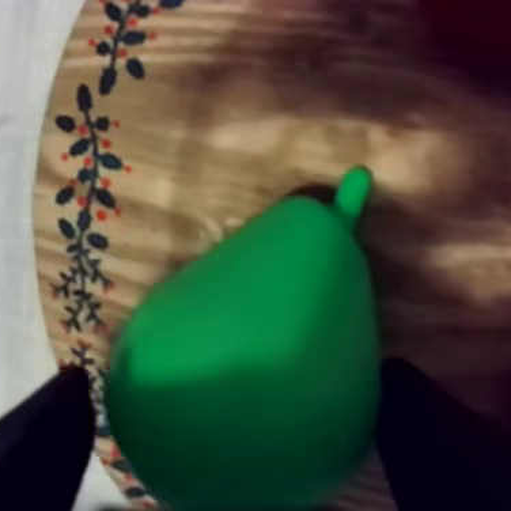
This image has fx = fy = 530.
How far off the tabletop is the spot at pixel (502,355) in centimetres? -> Approx. 0.0cm.
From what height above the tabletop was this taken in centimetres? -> Approx. 14.4cm.
